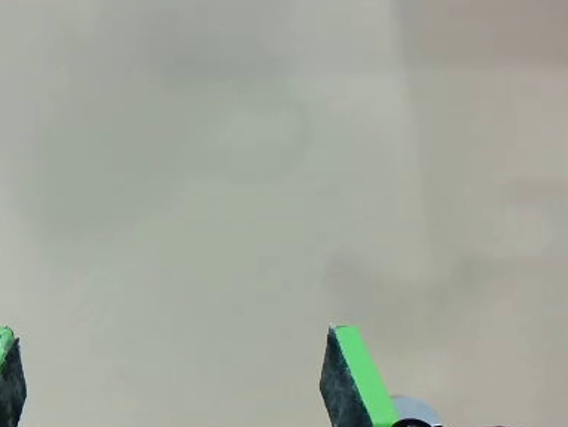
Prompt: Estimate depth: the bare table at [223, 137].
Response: ~14.3 in

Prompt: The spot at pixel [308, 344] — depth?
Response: ~13.7 in

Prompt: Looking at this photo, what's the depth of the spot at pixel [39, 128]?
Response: ~14.2 in

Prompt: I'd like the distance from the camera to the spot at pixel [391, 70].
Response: ~14.7 in

